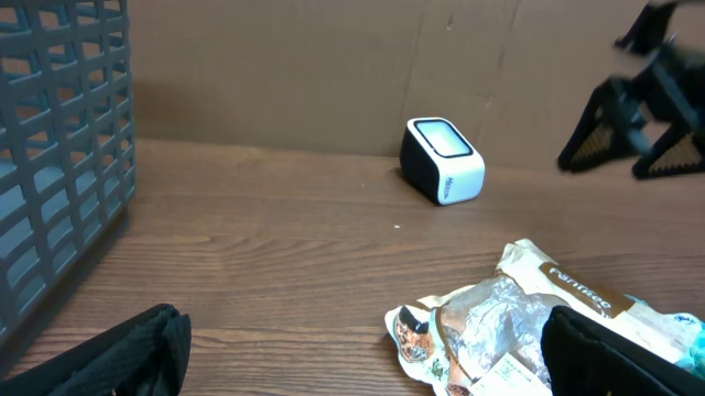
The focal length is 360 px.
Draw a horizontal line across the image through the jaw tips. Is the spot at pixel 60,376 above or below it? below
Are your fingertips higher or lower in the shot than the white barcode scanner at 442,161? lower
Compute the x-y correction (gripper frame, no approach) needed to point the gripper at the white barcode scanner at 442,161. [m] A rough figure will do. right 0.12 m / down 0.10 m
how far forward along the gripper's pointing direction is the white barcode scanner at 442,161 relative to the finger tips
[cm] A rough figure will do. about 40 cm
